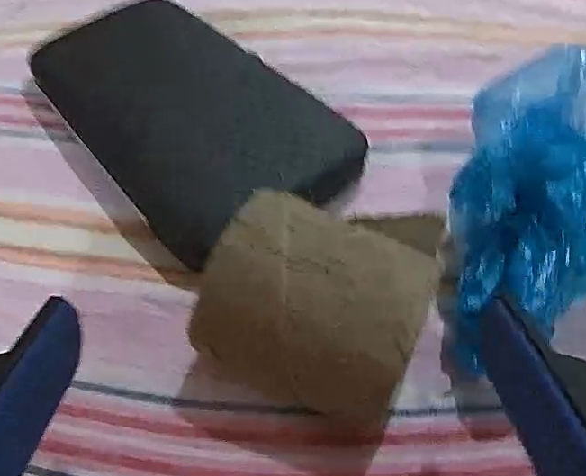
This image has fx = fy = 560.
> Depth estimate for pixel (344, 85), please. Answer in centimeters. Roughly is fine. Reply in plain English.
About 23 centimeters.
> Give me the depth of pixel (101, 114). Answer in centimeters. Roughly is fine. Reply in plain English.
20 centimeters, roughly.
> Pixel (90, 229) is how far from the camera? Answer in centimeters. Roughly is fine. Reply in plain English.
It's roughly 19 centimeters from the lens.
> Where along the depth axis is pixel (29, 40), counting from the camera? Answer in centimeters. Roughly is fine. Reply in plain English.
26 centimeters or so.
> From where this photo was taken, how far away is pixel (427, 295)? Answer in centimeters. Roughly is fine. Reply in plain English.
13 centimeters, roughly.
> In this picture, how far from the camera is pixel (367, 361)? Answer in centimeters. Roughly is fine. Reply in plain English.
It's about 13 centimeters away.
> I want to know how far pixel (439, 393) is from the camera. Answer in centimeters. Roughly is fine. Reply in plain English.
Depth: 15 centimeters.
